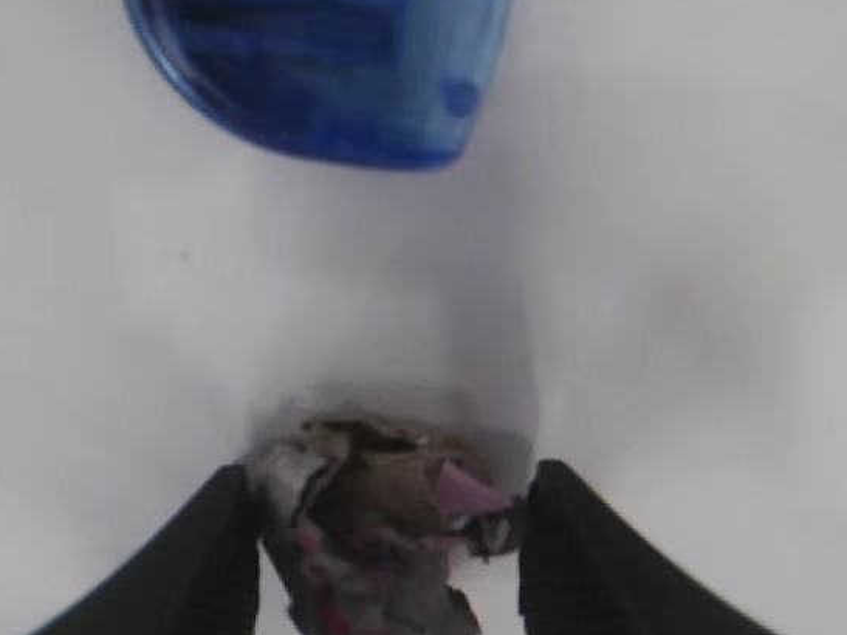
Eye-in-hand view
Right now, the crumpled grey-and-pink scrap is 2.1 centimetres from the gripper tips.
